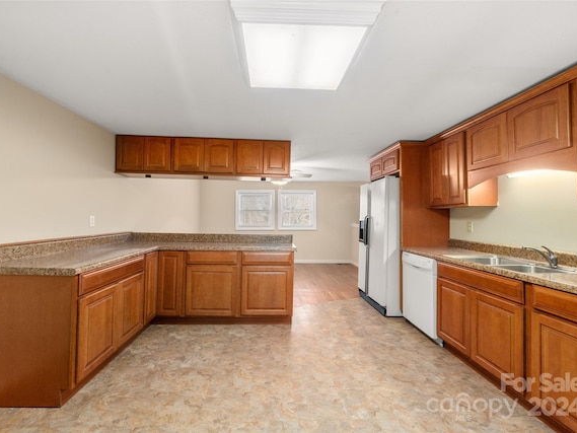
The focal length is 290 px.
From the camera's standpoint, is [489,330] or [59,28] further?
[489,330]

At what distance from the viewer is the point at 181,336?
9.53 ft

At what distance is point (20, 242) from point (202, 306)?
1.71m

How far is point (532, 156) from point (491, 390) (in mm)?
1707

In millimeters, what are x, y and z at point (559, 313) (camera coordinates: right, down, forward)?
(1495, 539, 1638)

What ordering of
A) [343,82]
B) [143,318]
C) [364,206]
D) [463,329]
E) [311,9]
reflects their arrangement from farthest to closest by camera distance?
[364,206] > [143,318] > [463,329] > [343,82] > [311,9]

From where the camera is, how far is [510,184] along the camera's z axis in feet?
8.97

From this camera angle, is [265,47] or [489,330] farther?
[489,330]

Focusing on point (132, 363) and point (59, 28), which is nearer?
point (59, 28)

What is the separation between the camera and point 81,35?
4.94ft

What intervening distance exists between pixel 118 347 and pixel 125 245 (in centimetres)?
114

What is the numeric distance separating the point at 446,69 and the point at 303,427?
234cm

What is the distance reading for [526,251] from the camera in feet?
8.11

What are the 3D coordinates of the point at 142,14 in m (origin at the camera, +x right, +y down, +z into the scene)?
(-0.70, -0.96, 1.36)

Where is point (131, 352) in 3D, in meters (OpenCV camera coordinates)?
(-1.40, 1.21, 2.52)

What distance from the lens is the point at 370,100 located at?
2.34 metres

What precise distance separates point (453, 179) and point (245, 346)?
267 cm

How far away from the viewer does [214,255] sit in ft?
10.4

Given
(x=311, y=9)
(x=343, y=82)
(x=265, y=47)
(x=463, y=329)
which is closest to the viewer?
(x=311, y=9)

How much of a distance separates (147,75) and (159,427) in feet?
7.22

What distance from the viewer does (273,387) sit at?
2042 millimetres

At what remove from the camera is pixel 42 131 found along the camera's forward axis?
7.34ft

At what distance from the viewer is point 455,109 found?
8.29 feet
